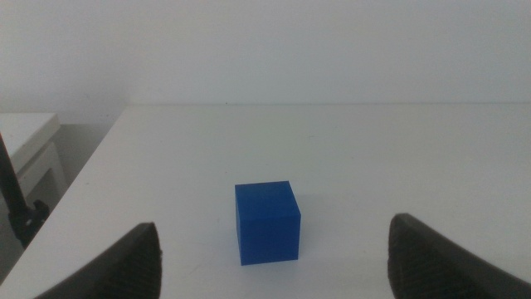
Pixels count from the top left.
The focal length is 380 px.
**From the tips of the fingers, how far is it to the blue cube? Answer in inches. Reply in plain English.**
7.4 inches in a straight line.

